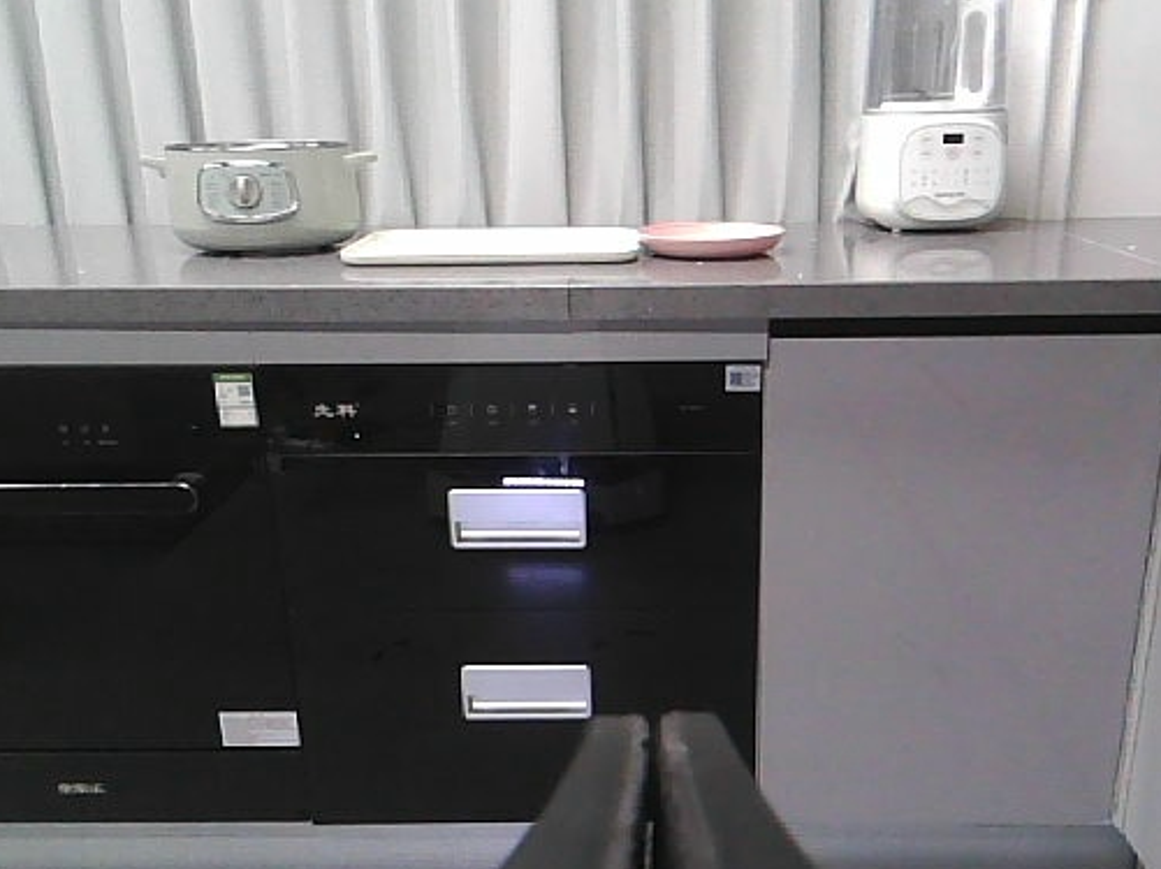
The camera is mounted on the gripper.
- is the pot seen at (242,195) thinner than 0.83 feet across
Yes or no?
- Yes
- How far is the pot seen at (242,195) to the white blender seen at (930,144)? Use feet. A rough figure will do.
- 3 feet
